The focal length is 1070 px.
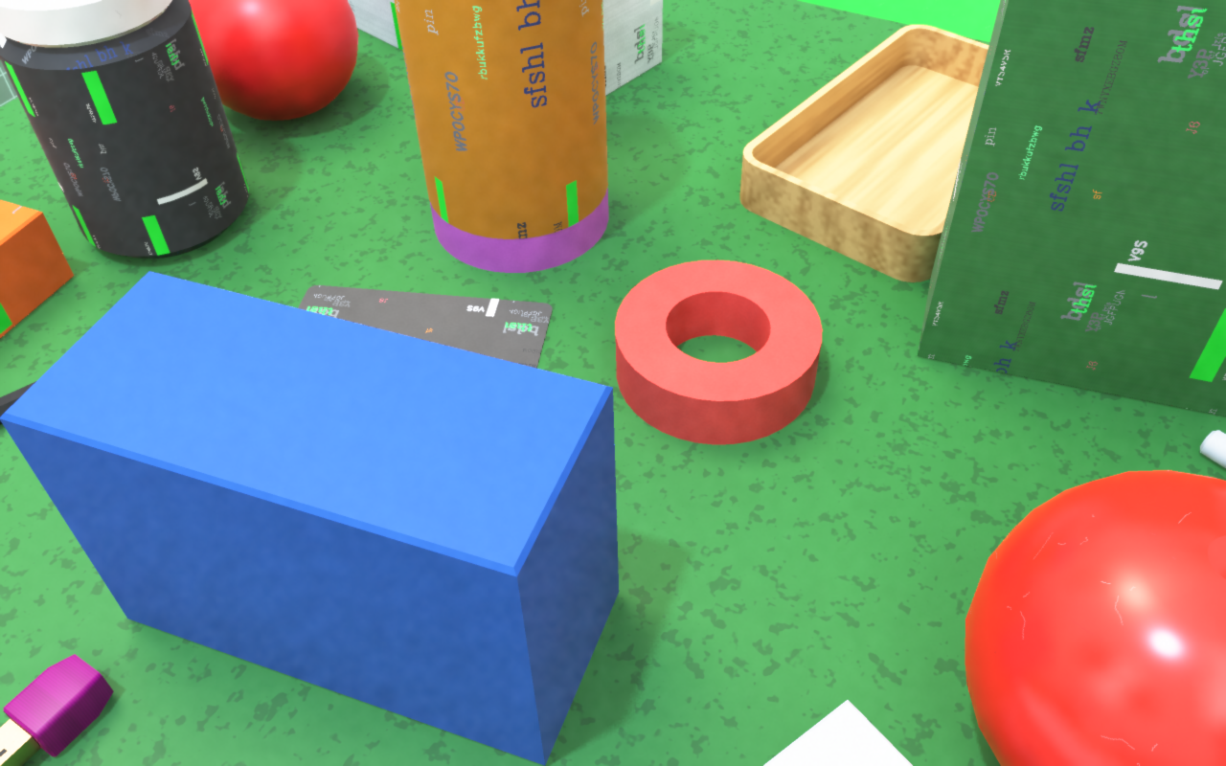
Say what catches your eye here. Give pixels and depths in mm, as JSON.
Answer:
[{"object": "plug", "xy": [53, 710], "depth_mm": 250}, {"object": "block", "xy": [339, 503], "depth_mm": 205}]

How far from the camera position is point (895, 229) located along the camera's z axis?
1.172 feet

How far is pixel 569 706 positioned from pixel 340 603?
0.212 feet

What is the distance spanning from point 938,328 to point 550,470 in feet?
0.556

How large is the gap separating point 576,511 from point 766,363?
11.2cm

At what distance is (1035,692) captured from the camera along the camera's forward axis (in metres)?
0.205

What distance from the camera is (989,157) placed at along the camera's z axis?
28.6 cm

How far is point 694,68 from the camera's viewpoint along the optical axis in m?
0.470

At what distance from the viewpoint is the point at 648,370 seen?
0.314 metres

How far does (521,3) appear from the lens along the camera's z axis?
30.6 centimetres

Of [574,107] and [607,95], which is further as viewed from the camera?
[607,95]

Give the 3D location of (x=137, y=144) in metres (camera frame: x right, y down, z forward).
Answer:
(-0.154, -0.077, 0.347)

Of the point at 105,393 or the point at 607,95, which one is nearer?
the point at 105,393

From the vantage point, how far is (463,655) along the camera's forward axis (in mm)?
225

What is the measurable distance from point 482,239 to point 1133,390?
21.3 centimetres

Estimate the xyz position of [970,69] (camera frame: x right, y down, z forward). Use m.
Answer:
(0.149, -0.131, 0.447)

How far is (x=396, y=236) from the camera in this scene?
0.391 m

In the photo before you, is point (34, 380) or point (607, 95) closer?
point (34, 380)
